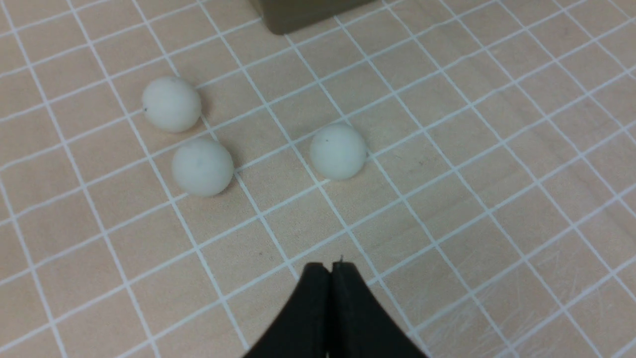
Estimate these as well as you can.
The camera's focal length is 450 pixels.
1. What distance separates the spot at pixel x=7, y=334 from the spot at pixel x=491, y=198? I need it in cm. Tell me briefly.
32.9 centimeters
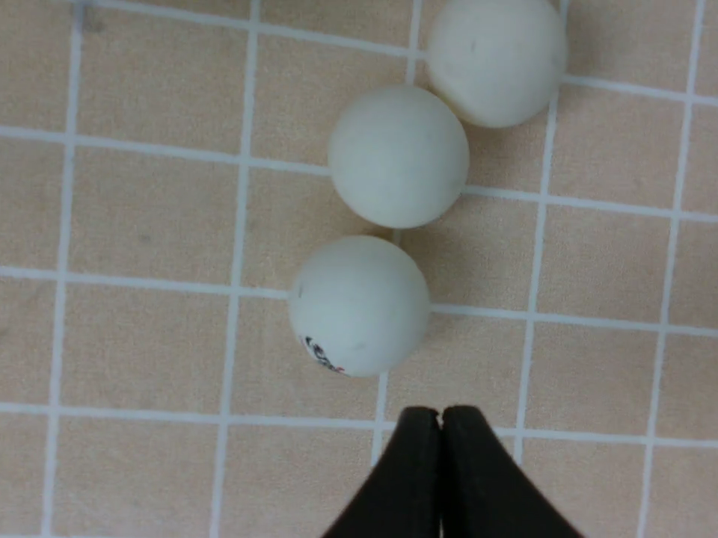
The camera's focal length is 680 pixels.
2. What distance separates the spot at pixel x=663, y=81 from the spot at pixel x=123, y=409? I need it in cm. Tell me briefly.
20.3 centimeters
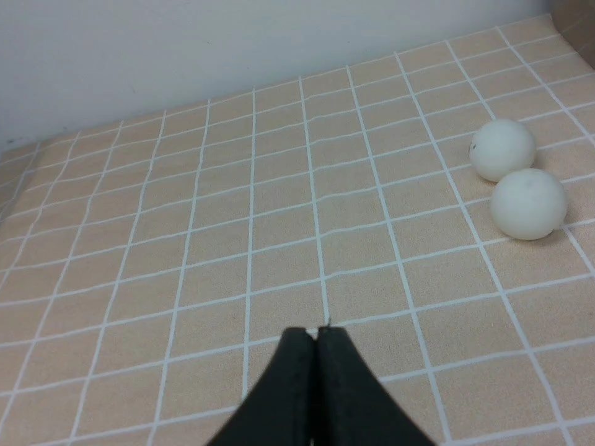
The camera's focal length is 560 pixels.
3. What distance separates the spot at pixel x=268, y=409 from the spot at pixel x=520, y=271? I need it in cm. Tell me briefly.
25.4 centimeters
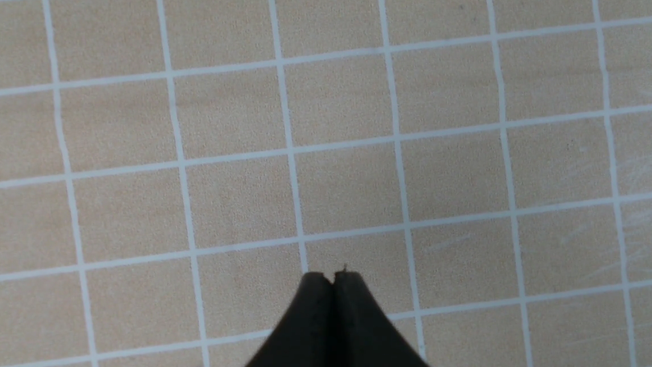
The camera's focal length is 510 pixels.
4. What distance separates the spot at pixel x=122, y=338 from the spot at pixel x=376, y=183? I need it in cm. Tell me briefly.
12.9 centimeters
